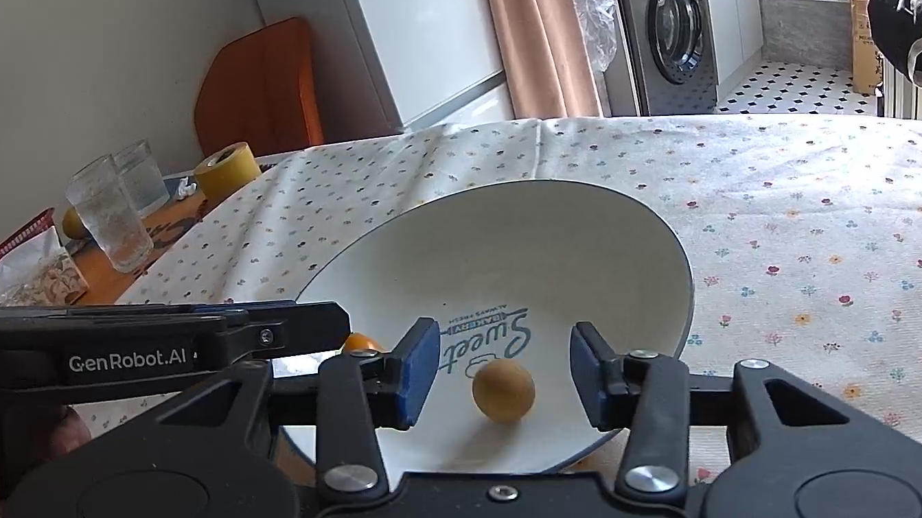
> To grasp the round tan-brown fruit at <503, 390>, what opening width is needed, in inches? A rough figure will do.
Roughly 1 inch.
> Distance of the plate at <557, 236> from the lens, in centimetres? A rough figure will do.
Maybe 29 centimetres.
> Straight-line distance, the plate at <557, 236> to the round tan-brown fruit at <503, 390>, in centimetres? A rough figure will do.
They're about 11 centimetres apart.
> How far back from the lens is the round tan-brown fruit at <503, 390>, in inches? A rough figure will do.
Its depth is about 8 inches.
